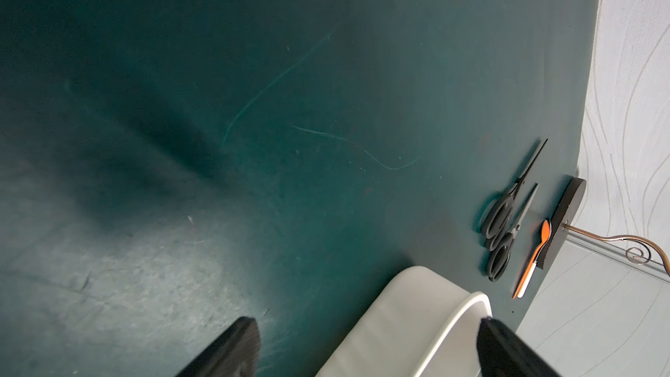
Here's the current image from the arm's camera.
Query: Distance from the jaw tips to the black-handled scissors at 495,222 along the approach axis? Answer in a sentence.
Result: I'd say 22.3 centimeters.
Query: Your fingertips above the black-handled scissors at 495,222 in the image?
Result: No.
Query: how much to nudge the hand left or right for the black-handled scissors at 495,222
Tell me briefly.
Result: Just about 16.5 centimeters to the right.
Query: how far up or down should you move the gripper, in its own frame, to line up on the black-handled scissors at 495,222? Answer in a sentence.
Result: You'd move 10.4 centimeters down.
